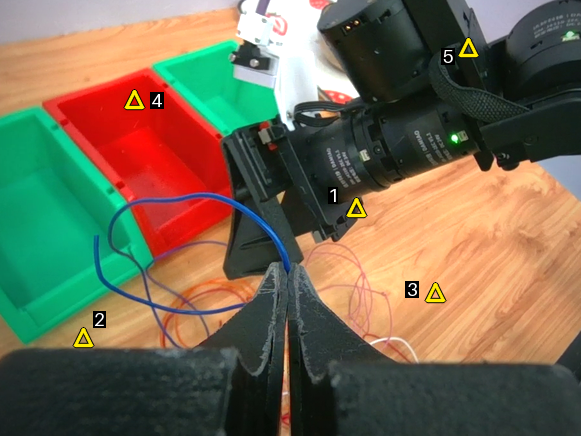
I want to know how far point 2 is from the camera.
~35.7 cm.
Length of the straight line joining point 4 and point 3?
~40.5 cm.
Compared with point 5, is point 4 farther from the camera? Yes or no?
Yes.
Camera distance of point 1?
~33.3 cm.
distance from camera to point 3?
~47.9 cm.
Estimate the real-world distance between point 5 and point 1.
~14.9 cm.
